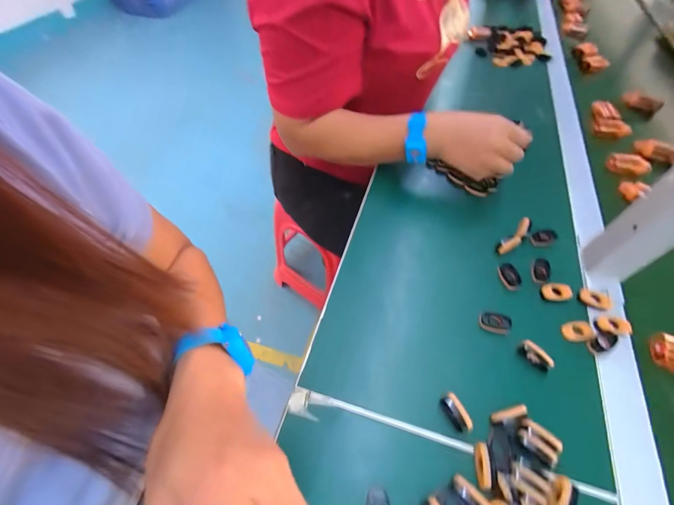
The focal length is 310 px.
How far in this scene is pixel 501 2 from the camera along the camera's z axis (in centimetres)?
110.4

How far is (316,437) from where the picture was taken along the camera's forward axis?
11.54 inches

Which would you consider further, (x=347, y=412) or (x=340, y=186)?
(x=340, y=186)

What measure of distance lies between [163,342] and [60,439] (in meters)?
0.07

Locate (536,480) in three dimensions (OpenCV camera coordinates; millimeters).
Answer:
(167, 191, 263)

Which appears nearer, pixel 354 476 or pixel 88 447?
pixel 88 447

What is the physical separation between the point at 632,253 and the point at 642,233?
3.2 cm

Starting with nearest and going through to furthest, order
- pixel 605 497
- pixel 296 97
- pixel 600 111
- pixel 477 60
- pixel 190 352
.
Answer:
pixel 190 352, pixel 605 497, pixel 296 97, pixel 600 111, pixel 477 60

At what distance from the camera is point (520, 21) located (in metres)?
1.22

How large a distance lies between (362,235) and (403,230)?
0.07 metres

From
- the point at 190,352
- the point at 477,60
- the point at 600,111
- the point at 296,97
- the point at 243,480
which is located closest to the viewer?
the point at 243,480

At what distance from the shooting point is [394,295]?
1.800ft

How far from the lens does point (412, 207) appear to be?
517 mm

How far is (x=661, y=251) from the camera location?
1.124ft

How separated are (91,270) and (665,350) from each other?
0.53 meters

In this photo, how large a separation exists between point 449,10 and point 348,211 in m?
0.35

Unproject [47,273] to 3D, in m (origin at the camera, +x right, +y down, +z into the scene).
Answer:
(-0.140, 0.010, 0.153)

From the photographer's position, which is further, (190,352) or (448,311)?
(448,311)

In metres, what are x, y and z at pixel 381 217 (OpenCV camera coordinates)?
(0.076, -0.060, 0.534)

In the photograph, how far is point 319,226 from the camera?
674 millimetres

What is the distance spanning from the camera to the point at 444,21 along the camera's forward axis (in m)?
0.47

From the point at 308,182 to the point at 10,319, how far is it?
53.7cm

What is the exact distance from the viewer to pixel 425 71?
0.48 metres
